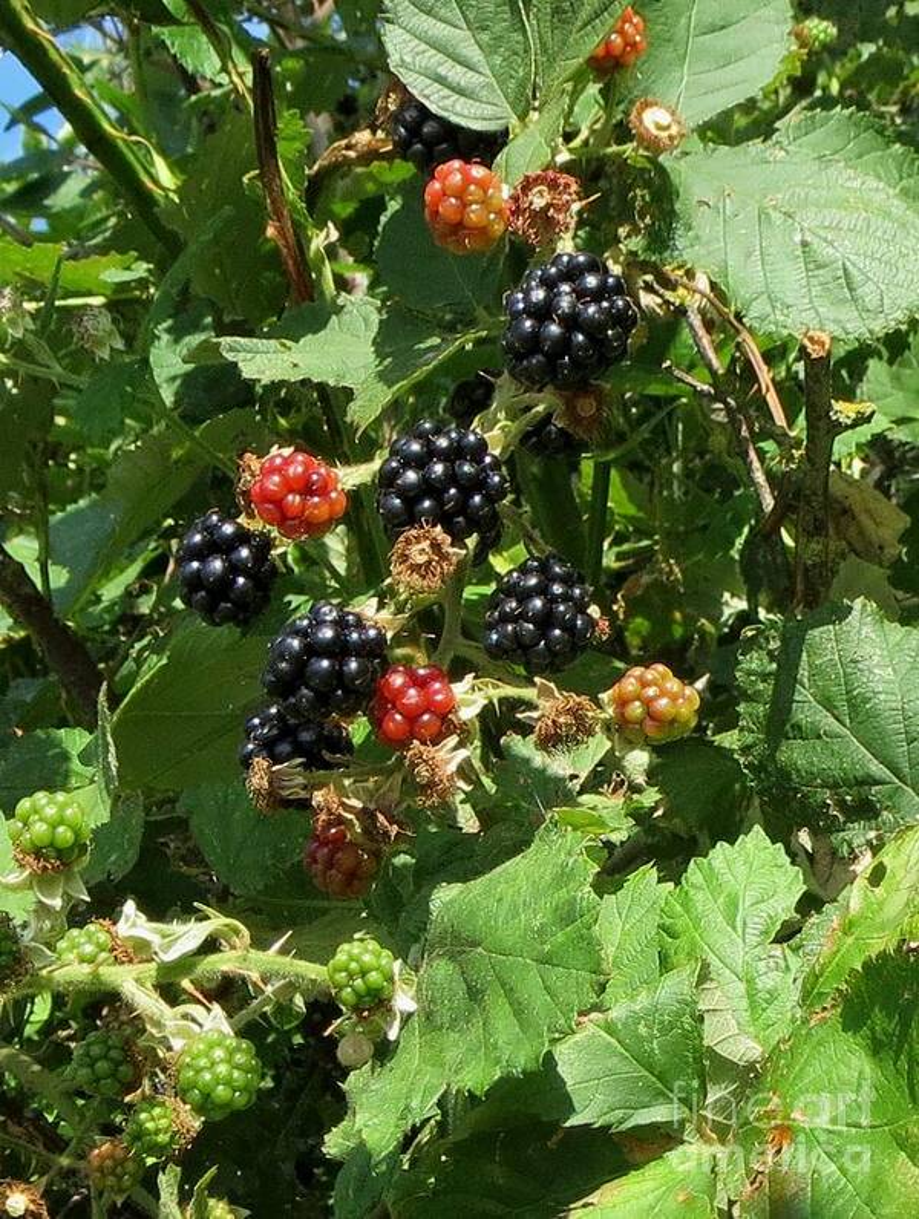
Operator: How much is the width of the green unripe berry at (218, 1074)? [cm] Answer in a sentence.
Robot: The physical width of the green unripe berry at (218, 1074) comes out to 1.4 cm.
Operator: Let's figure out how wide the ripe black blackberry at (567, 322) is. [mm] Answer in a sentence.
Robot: The real width of the ripe black blackberry at (567, 322) is roughly 21 mm.
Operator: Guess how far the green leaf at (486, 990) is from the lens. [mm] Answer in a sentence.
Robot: The estimated depth of the green leaf at (486, 990) from the camera is 340 mm.
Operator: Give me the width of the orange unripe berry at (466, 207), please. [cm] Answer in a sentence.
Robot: Measured across, the orange unripe berry at (466, 207) comes to 1.5 cm.
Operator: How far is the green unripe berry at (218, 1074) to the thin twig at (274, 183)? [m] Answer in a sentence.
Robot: Taking depth into account, the green unripe berry at (218, 1074) and the thin twig at (274, 183) are 0.174 m apart.
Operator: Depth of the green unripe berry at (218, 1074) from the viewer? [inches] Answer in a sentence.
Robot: The z-distance from the camera to the green unripe berry at (218, 1074) is 13.3 in.
